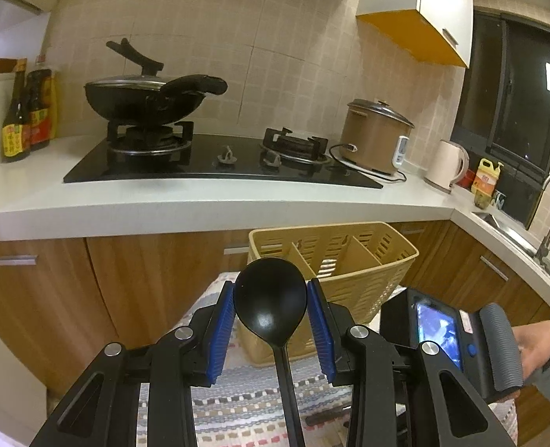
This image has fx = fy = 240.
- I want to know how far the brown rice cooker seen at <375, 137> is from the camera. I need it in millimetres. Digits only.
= 759
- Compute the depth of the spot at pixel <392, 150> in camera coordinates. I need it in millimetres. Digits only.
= 765
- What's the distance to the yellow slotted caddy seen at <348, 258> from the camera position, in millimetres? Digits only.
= 286
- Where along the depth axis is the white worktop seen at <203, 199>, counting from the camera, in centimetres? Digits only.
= 32.4
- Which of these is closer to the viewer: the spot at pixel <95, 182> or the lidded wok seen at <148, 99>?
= spot at pixel <95, 182>
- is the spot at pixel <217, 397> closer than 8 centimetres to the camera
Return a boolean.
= False
